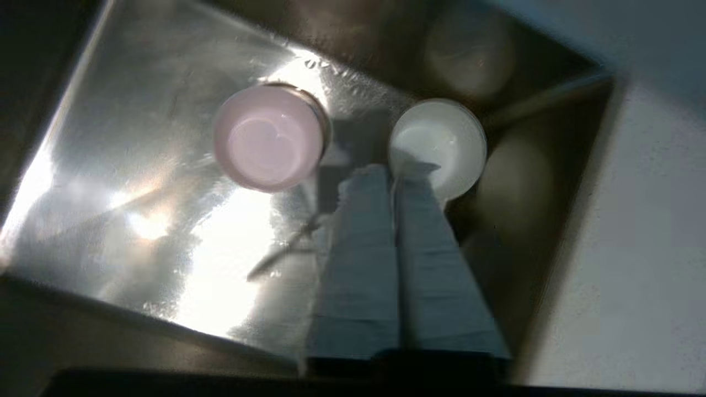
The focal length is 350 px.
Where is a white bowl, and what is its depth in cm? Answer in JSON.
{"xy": [438, 143], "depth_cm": 43.5}
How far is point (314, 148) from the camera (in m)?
0.423
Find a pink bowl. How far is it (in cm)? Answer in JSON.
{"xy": [269, 137], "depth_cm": 41.5}
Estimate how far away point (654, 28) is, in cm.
26.6
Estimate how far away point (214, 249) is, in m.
0.408
